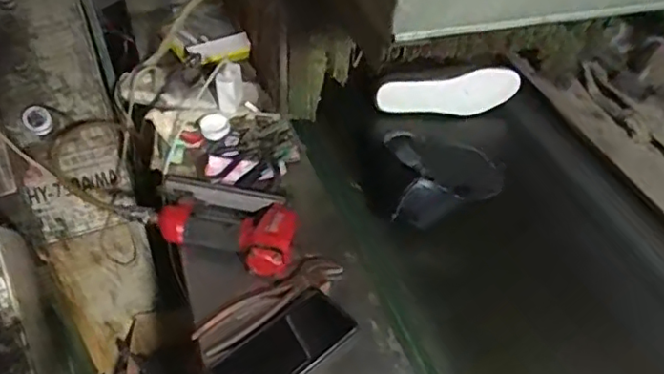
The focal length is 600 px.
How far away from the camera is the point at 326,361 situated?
2.124ft

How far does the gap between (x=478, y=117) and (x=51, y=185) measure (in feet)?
2.596

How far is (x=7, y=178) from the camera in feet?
3.354

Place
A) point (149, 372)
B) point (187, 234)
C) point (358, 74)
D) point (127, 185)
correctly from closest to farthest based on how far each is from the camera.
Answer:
point (187, 234), point (358, 74), point (127, 185), point (149, 372)

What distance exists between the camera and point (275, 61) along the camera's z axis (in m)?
0.991

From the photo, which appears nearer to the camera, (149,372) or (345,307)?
(345,307)

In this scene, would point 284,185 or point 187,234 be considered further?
point 284,185

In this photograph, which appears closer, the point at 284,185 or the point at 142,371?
the point at 284,185

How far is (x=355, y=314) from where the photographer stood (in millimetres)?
720

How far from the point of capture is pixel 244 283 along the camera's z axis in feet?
2.462

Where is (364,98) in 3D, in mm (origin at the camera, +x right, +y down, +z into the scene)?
(57, -153, 1037)

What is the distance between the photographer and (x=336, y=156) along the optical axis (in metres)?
1.089

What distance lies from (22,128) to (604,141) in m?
1.059

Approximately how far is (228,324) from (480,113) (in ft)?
2.155

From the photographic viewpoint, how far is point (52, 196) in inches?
42.44

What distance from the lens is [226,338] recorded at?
676 millimetres

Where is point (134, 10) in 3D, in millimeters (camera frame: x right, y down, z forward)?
(-495, -442, 1492)

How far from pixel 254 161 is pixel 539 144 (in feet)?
1.713

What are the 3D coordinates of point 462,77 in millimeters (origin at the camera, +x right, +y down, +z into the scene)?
(232, -194, 1063)

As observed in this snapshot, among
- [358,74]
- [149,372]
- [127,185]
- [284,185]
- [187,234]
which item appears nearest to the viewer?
[187,234]

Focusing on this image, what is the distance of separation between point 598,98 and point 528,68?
136 millimetres

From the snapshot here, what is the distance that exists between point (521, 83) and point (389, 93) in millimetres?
243

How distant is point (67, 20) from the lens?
1269 millimetres
